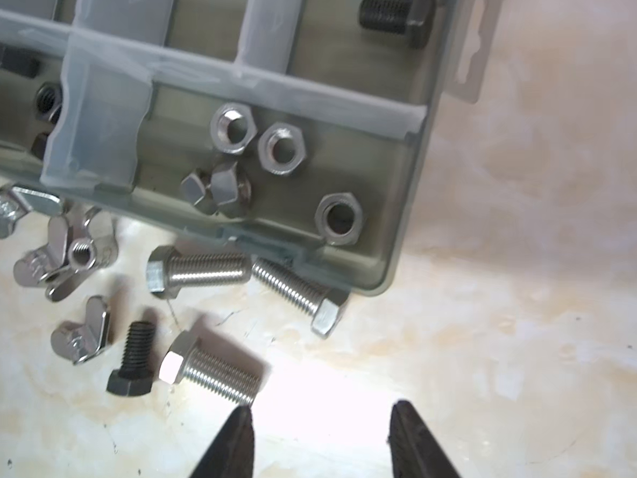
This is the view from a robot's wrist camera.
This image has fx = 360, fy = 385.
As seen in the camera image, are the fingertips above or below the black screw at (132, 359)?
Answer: Below
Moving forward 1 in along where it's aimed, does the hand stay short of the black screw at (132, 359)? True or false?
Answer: True
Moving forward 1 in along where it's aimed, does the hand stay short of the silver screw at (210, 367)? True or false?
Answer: True
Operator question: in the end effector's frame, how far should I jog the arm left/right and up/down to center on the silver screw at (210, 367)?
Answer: Left by 61 mm, down by 58 mm
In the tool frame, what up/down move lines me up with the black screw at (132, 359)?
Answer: Down by 61 mm
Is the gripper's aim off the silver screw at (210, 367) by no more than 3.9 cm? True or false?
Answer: False
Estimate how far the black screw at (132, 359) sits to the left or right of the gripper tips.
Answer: Left by 106 mm
